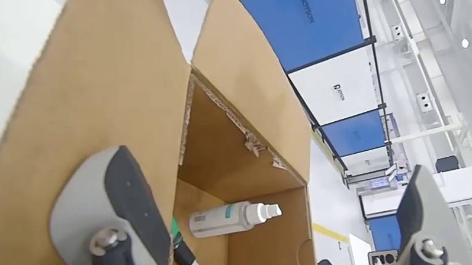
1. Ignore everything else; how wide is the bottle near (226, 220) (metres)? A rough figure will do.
0.04 metres
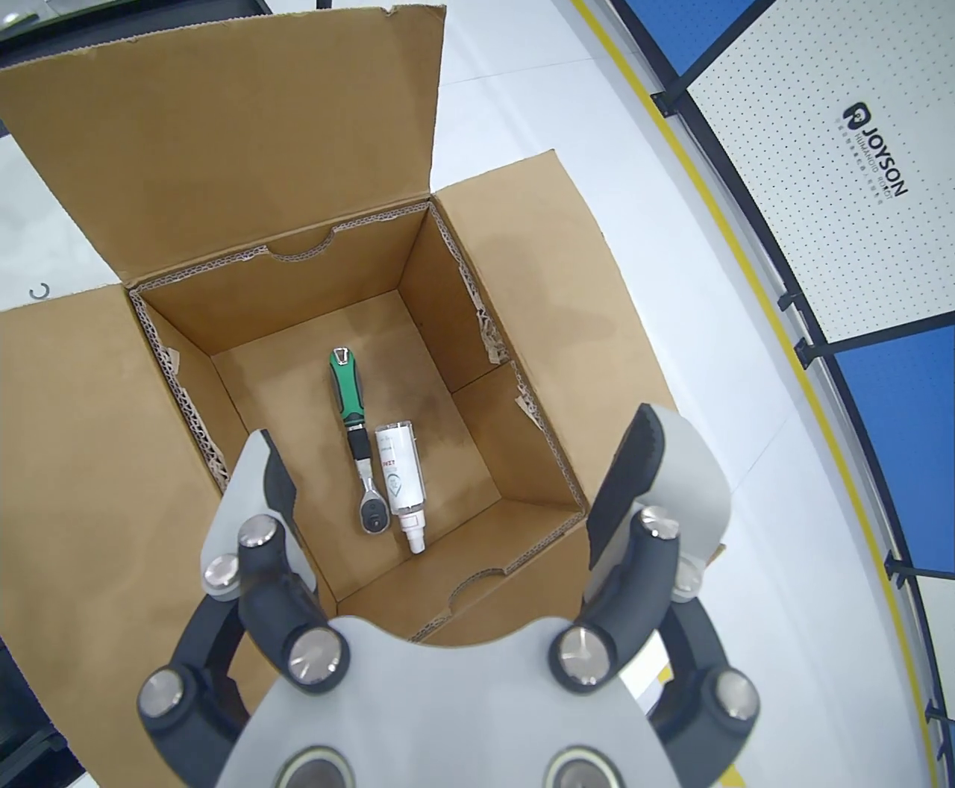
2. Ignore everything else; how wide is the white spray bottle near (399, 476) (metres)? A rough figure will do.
0.04 metres
